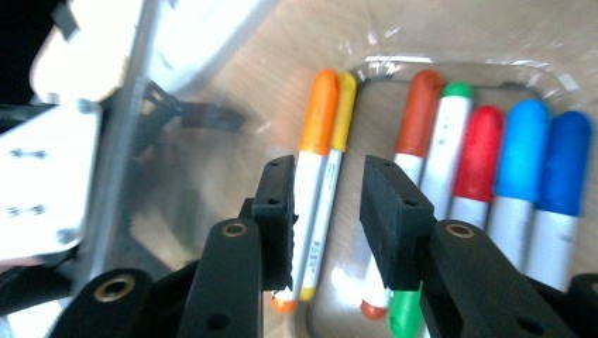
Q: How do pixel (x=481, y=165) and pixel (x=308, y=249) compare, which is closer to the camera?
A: pixel (x=481, y=165)
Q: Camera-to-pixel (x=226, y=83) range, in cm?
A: around 23.7 centimetres
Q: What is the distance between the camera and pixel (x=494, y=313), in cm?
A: around 4.9 centimetres
